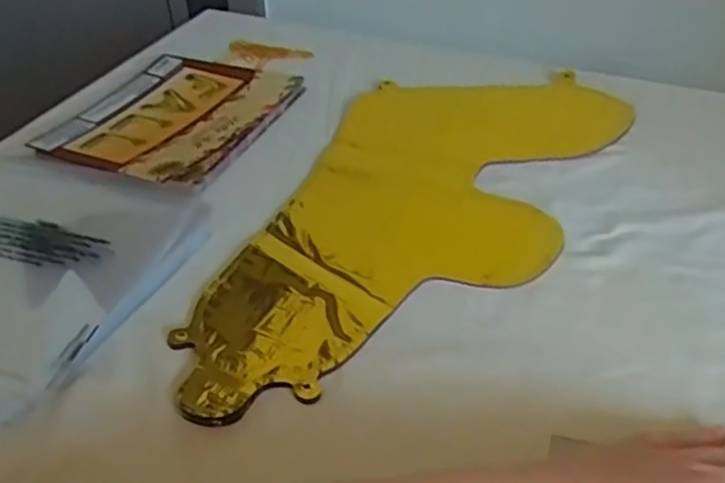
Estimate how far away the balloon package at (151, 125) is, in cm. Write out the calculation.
Opposite edges: (27, 145), (302, 80)
True span ≈ 25.5 cm
Span in pixels = √((302 − 27)² + (145 − 80)²) = 283 px
Focal length ≈ 720 px
Distance from the camera = focal length × true span / span in pixels = 720 × 25.5 / 283 = 64.9 cm
